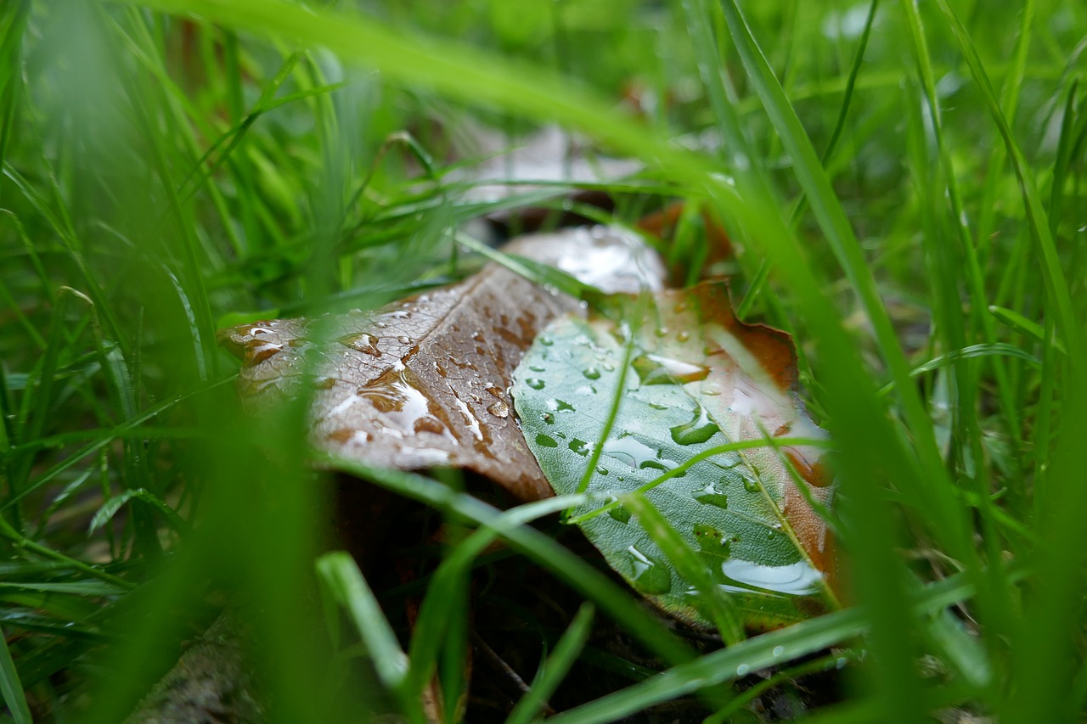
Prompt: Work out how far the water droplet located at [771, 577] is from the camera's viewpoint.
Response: about 102 millimetres

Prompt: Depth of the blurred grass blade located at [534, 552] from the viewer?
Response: about 83 millimetres

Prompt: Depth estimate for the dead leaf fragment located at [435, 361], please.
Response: about 118 millimetres

